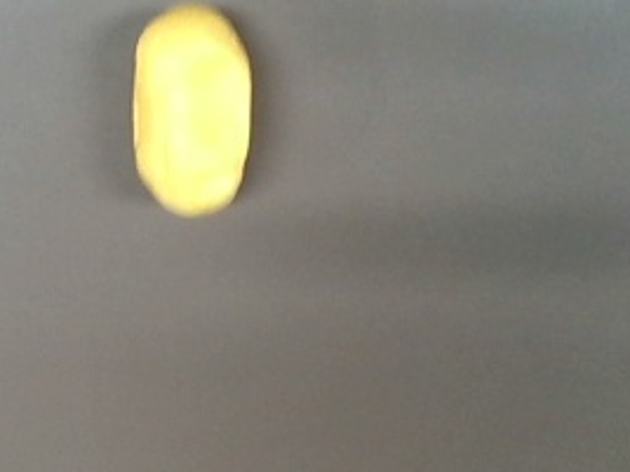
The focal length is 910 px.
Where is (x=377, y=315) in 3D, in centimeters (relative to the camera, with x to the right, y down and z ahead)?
(3.1, 4.2, 48.5)

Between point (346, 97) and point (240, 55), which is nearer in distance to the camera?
point (240, 55)

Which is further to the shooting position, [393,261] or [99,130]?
[393,261]

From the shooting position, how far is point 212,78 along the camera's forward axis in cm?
39.4

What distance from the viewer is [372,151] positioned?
46.1cm

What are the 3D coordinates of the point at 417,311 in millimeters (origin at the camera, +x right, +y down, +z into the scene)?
(52, 40, 487)

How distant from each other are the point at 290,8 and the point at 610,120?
167mm

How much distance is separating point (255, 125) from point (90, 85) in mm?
83

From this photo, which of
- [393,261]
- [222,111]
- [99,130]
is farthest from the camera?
[393,261]

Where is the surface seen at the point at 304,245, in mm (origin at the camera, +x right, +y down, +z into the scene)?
(-7, 5, 471)

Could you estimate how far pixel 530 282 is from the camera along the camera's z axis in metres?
0.489

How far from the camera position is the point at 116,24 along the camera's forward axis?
0.432 meters

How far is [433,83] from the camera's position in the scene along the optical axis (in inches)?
17.95

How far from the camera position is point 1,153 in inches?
17.38

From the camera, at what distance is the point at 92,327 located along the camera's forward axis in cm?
47.0

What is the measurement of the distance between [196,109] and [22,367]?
0.181 m

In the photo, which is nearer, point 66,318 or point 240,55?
point 240,55

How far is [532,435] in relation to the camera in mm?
514

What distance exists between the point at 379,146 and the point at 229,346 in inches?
5.10

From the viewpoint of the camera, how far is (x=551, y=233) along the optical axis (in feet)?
1.585

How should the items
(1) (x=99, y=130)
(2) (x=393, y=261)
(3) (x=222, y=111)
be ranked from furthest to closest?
1. (2) (x=393, y=261)
2. (1) (x=99, y=130)
3. (3) (x=222, y=111)

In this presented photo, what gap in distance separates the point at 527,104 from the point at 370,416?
0.597ft

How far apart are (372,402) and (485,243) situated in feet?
0.342
